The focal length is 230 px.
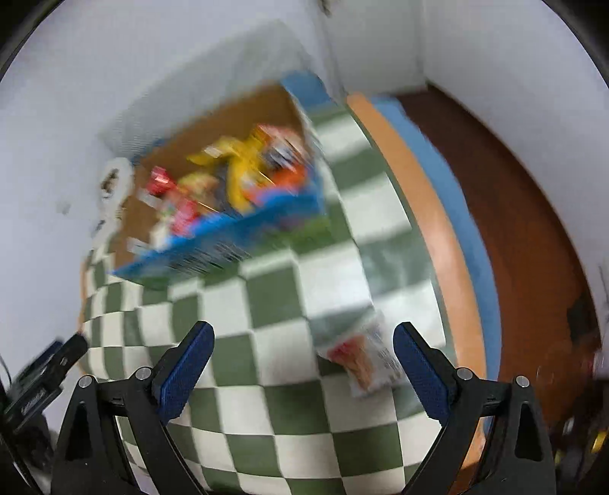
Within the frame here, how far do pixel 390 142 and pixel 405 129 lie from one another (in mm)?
47

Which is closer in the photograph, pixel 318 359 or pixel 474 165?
pixel 318 359

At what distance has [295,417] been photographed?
23.8 centimetres

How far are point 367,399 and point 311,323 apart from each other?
0.366 feet

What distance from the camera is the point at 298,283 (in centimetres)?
28.3

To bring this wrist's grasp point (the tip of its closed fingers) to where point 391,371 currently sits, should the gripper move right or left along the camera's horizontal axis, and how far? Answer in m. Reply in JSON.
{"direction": "right", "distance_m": 0.098}

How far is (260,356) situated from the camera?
271mm

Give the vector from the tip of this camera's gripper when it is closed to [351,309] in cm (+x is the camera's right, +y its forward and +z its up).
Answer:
(5.6, 12.5, -2.0)

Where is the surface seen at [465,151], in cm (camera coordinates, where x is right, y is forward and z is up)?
(106.0, 111.5, 68.4)

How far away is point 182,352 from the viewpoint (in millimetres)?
80

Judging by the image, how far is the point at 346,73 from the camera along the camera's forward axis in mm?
1334

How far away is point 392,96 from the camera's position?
1.455m

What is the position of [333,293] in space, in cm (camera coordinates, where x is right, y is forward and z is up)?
(3.9, 26.5, -4.1)

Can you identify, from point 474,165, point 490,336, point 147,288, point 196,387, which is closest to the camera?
point 490,336

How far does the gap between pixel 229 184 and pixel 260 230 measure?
0.394ft

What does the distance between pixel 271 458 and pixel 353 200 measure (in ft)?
1.191

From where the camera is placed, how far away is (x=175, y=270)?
312 millimetres

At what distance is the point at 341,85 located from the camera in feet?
4.692

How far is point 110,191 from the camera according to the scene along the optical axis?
1050 millimetres

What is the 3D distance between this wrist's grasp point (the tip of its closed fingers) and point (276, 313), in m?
0.157

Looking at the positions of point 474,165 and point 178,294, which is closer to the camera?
point 178,294

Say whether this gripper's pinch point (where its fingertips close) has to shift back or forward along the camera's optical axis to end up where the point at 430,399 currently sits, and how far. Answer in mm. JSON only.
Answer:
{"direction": "back", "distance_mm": 64}

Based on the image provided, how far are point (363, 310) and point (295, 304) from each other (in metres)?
0.080

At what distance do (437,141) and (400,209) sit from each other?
1408mm

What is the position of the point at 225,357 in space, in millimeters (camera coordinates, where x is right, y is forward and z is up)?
(-100, 286, -133)

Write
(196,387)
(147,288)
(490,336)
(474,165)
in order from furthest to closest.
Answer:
(474,165), (147,288), (196,387), (490,336)

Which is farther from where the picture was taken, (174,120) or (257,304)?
(174,120)
